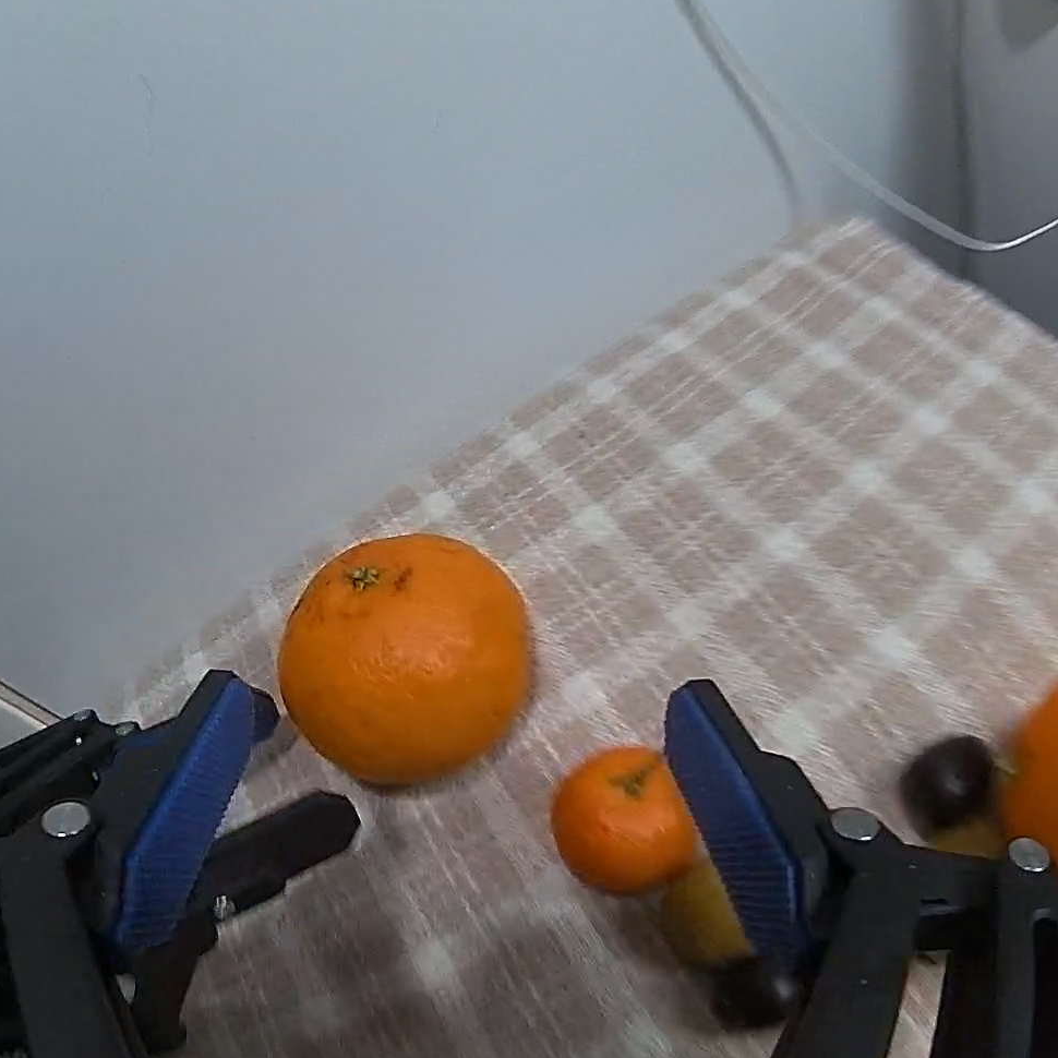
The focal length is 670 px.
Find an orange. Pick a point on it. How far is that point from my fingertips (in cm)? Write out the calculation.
Where the fingertips would meet: at (459, 695), depth ≈ 12.9 cm
Orange: at (403, 650), depth ≈ 16.1 cm
Forward = object depth - fingertip depth = 16.1 - 12.9 = 3.2 cm
Right of the fingertips ≈ -1.3 cm
Down from the fingertips ≈ -0.2 cm
Total distance = √(forward² + right² + down²) = √(3.2² + (-1.3)² + (-0.2)²) = 3.5 cm
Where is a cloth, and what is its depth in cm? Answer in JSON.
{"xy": [844, 493], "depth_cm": 19.0}
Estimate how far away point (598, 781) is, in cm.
14.4
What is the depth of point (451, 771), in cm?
17.0
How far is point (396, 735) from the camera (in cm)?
15.9
